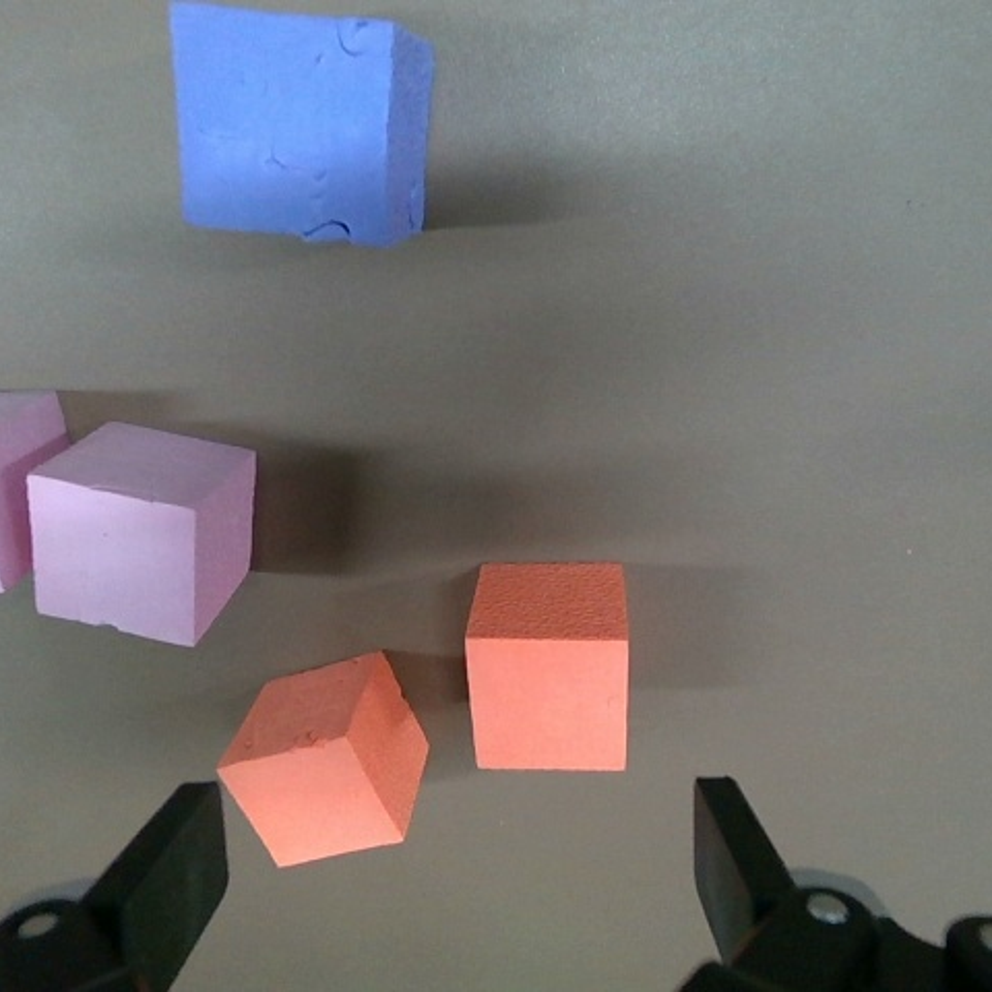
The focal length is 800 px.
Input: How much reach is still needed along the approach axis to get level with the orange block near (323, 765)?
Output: roughly 15.1 cm
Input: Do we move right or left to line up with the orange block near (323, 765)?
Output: left
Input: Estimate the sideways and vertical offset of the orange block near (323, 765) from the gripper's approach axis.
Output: left by 6.4 cm; down by 6.5 cm
